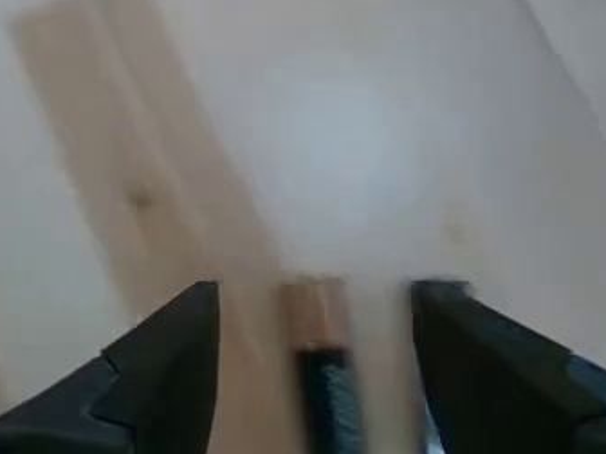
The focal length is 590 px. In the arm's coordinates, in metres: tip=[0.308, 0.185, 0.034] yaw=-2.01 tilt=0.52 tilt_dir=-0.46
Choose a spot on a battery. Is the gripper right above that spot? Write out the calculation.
Battery: pixel (325, 395)
Where the gripper would land: (301, 305)
Offset right in the picture ≈ 0.005 m
Offset up in the picture ≈ -0.020 m
Picture right, in the arm's axes = (cos(yaw), sin(yaw)) = (cos(-2.01), sin(-2.01)) = (-0.425, -0.905)
Picture up, in the arm's axes = (-sin(yaw), cos(yaw)) = (0.905, -0.425)
Move = offset right · picture right + offset up · picture up = 0.005 · (-0.425, -0.905) + (-0.020) · (0.905, -0.425) = (-0.020, 0.004) m
Goal = tip + move = (0.308, 0.185) + (-0.020, 0.004) = (0.288, 0.189) m
Length of the move = √((-0.020)² + 0.004²) = 0.02040 m
Lined up (within 0.02 m)? 0.02040 ≥ 0.02, so no
